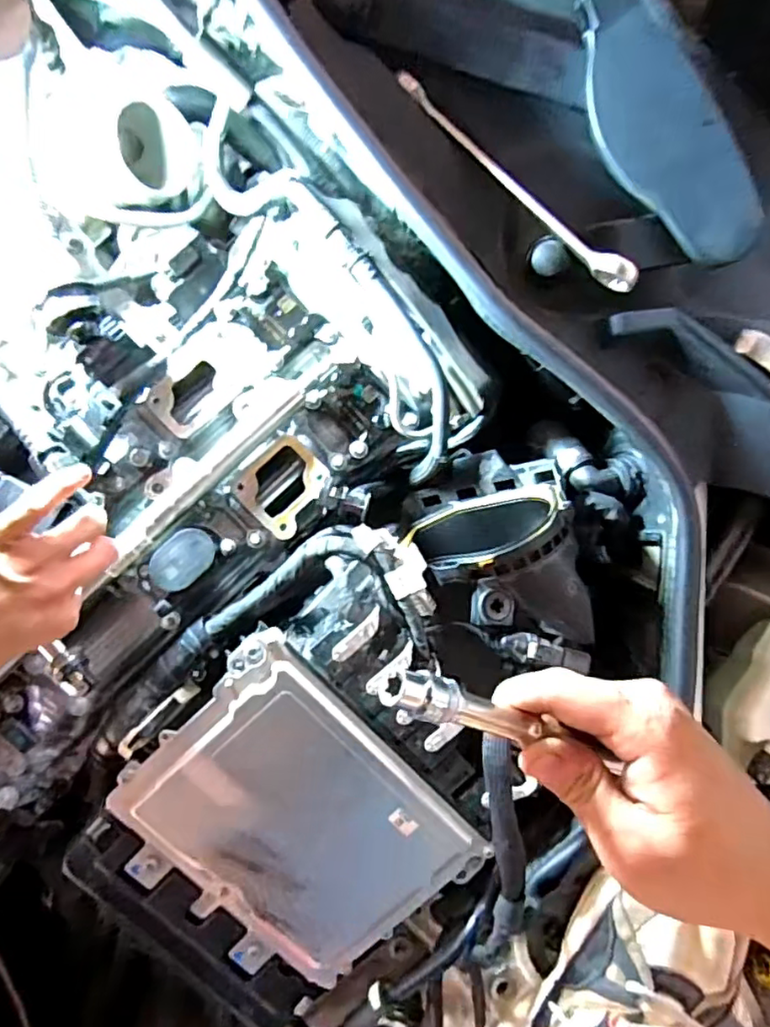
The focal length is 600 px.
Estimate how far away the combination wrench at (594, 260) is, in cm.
38.2
